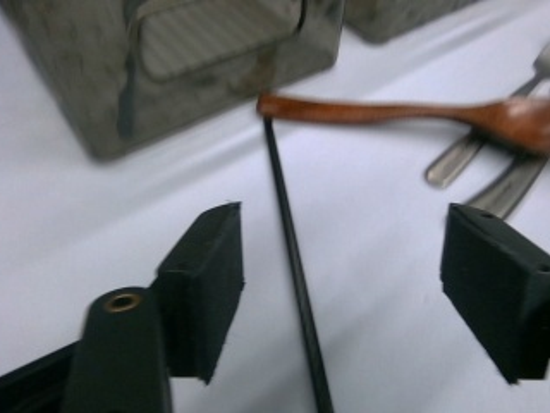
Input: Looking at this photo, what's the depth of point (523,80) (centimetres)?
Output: Estimated at 22.7 centimetres.
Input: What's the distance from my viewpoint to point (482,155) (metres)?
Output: Around 0.189 metres.
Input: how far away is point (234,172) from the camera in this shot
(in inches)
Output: 7.2 inches.
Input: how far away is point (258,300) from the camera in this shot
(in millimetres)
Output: Roughly 147 millimetres.
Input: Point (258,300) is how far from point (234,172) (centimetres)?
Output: About 6.5 centimetres, straight-line.
